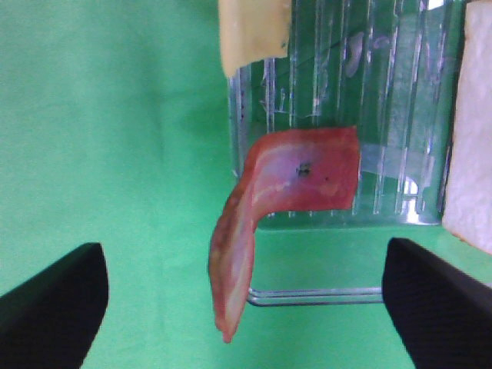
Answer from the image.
The arm nudges the bread slice at (467, 218) directly toward the cheese at (255, 26). In which image direction does the bread slice at (467, 218) move, right or left?
[A] right
[B] left
[B]
Suppose the bread slice at (467, 218) moved straight down the image without any sideways drift. Would it end up in the right half of the frame?
[A] no
[B] yes
[B]
